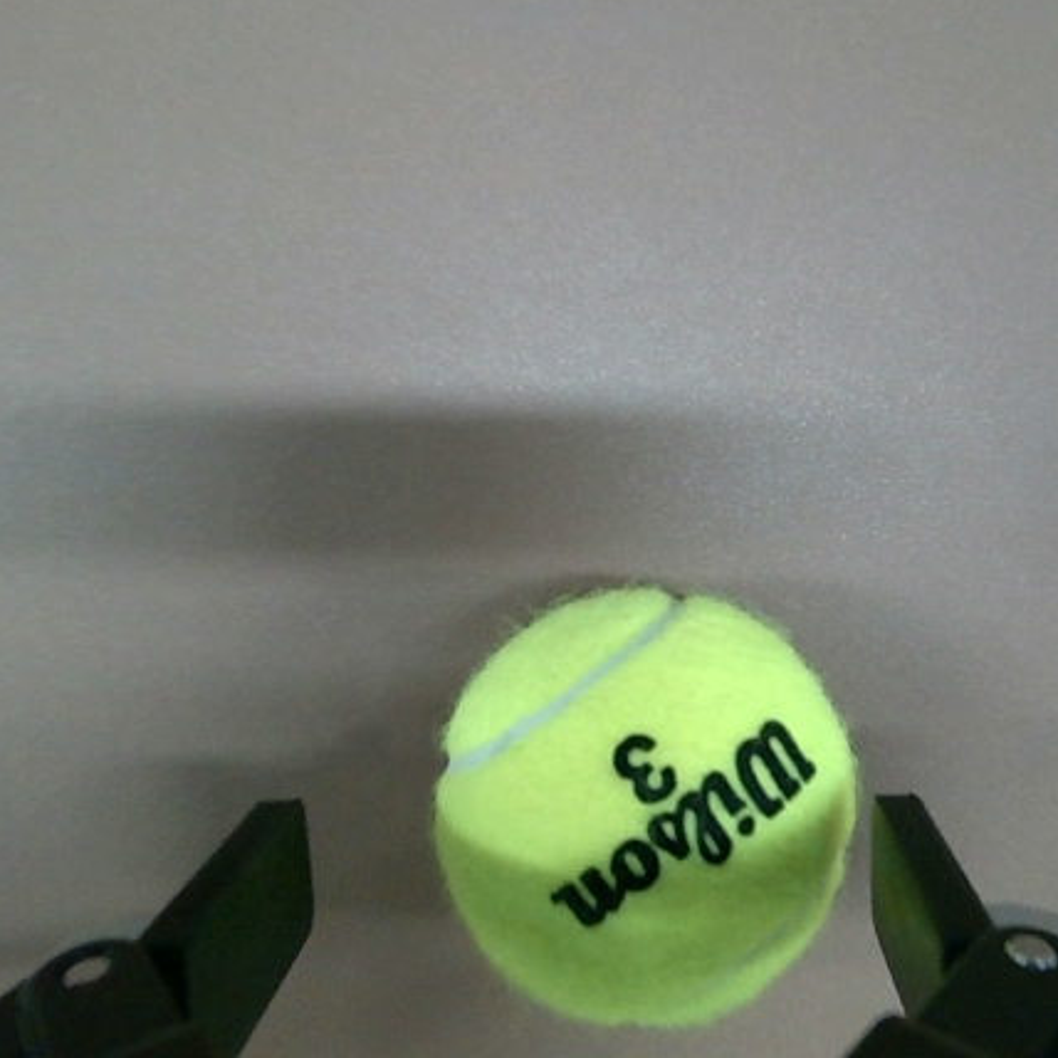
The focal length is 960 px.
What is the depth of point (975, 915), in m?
0.115
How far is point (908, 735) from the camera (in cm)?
19.4
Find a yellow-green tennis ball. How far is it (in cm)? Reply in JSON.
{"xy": [643, 799], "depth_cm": 14.4}
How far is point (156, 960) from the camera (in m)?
0.111
